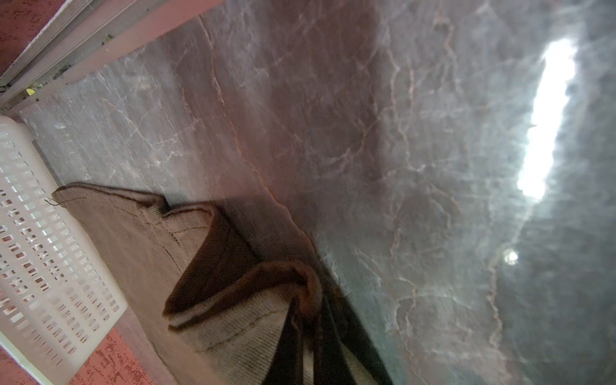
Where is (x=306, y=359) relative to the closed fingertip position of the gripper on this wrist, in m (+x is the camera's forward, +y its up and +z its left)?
(-0.007, -0.015, -0.002)

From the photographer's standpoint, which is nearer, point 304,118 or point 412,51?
point 412,51

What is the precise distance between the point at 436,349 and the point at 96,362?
29.41 inches

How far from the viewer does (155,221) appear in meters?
0.180

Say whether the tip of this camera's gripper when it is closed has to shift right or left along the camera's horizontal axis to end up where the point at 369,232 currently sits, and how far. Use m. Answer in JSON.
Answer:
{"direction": "right", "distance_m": 0.031}

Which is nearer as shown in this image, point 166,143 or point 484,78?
point 484,78

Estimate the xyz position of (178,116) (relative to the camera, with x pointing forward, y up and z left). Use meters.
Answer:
(0.128, 0.039, 0.073)

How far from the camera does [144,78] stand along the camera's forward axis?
128 mm

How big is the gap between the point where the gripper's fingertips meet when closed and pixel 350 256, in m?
0.034

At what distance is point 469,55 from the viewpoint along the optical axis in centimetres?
6.2

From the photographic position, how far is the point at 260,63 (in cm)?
9.2

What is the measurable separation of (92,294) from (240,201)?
1.044ft

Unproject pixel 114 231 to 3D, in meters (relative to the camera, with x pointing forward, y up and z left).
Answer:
(0.241, -0.046, 0.210)

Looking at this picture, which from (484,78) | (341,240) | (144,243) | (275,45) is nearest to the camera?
(484,78)

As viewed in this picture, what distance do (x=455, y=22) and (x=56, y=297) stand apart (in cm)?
42.2

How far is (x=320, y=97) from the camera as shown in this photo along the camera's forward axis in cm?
8.6

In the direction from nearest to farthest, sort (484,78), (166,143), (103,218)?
(484,78)
(166,143)
(103,218)

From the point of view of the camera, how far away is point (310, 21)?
77 millimetres

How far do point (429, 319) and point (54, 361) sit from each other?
0.396 metres

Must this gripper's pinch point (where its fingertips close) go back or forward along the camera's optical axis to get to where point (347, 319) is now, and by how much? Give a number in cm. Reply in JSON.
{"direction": "forward", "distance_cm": 3.6}

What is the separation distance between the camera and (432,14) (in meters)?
0.063

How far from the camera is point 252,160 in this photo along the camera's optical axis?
0.115m

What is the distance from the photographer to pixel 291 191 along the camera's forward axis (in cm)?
11.1

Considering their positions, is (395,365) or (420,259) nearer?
(420,259)

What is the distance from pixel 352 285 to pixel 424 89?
9.3cm

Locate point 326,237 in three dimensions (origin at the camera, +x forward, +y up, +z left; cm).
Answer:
(11.3, -2.5, -1.2)

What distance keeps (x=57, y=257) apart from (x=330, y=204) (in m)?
0.354
